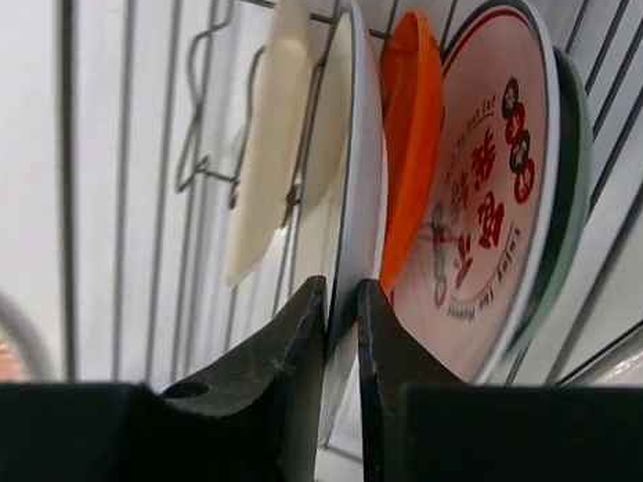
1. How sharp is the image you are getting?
Rather soft and blurry.
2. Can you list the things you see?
I see a wire rack, several plates in white, cream, orange and green, a plate with red markings, and my black gripper fingers.
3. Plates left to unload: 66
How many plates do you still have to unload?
I still have 66 plates to unload.
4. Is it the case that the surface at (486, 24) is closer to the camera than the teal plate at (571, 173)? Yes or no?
No
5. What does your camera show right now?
My black gripper is closed around the edge of a pale plate standing among other colored plates in a wire rack.
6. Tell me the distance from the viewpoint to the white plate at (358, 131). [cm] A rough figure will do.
14 centimetres
